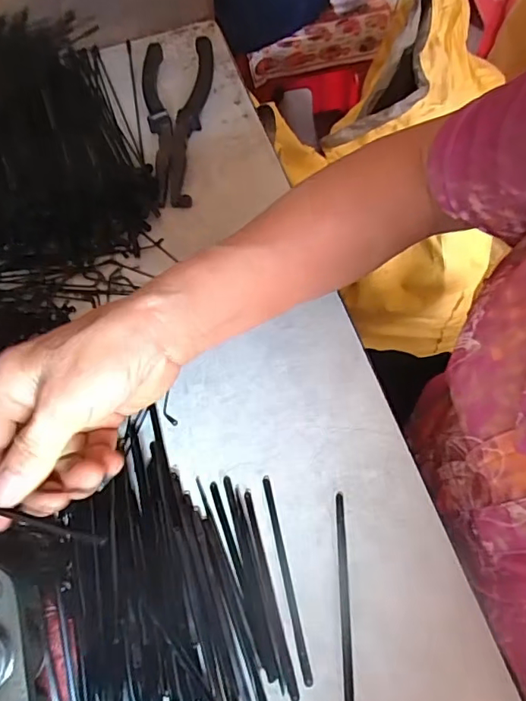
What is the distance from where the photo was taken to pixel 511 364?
23.9cm

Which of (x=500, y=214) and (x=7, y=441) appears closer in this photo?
(x=7, y=441)

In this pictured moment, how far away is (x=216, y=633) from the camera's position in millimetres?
273

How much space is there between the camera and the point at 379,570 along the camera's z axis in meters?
0.284

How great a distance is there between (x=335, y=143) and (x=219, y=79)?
0.226m

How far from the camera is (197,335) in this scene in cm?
26.5

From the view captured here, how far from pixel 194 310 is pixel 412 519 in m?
0.164

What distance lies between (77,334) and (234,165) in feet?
0.797

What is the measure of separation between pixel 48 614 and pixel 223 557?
94 millimetres

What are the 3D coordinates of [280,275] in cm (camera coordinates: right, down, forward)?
(0.9, -4.1, 28.1)

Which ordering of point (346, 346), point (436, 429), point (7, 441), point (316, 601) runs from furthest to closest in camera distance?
point (436, 429), point (346, 346), point (316, 601), point (7, 441)

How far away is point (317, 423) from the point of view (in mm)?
323

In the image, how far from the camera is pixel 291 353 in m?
0.344

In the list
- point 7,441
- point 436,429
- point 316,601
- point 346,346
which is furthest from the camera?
point 436,429

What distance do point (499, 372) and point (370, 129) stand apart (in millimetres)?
484

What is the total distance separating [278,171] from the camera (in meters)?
0.417

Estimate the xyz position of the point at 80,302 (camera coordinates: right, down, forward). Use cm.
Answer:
(-12.9, -3.5, 36.8)

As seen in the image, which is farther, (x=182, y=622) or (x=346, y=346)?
(x=346, y=346)

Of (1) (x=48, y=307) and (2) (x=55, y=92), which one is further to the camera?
(2) (x=55, y=92)

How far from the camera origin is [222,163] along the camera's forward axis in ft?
1.386

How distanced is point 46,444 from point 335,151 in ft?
1.800

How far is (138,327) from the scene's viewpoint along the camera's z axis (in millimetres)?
241

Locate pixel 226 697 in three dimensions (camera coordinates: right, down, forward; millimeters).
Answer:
(-18, 167, 263)
